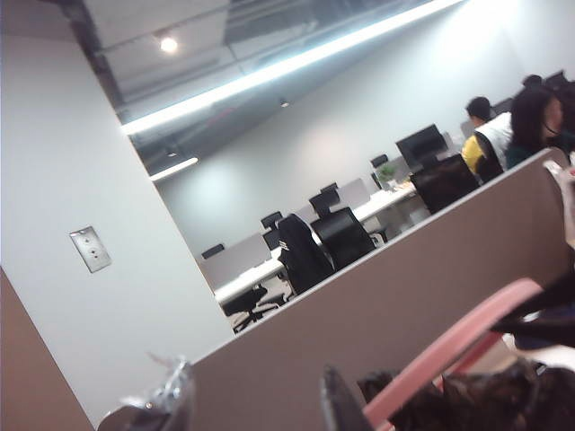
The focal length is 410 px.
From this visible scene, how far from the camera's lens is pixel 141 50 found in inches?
129.52

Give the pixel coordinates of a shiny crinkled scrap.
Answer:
[172,387]

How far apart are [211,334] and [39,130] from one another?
1408mm

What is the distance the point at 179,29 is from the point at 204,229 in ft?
10.585

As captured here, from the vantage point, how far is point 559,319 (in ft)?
0.849

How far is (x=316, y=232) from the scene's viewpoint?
3774 mm

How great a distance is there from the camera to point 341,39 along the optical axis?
176.16 inches

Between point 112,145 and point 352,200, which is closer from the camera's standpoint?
point 112,145

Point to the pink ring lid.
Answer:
(454, 345)

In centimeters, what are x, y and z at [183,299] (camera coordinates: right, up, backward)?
(-63.4, -47.2, -232.3)

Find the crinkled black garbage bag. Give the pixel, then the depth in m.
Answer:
(476,405), 0.346 m

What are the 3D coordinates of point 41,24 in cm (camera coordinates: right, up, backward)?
(-143.8, 109.1, -231.4)

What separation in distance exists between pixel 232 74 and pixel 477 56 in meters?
3.182

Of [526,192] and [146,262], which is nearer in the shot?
[526,192]

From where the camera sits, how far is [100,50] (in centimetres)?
309.3

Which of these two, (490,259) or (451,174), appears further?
(451,174)

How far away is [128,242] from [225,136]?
4.194 meters

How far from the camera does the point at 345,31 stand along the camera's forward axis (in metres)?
4.685

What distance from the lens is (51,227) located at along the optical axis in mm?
1906

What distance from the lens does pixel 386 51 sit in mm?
5678
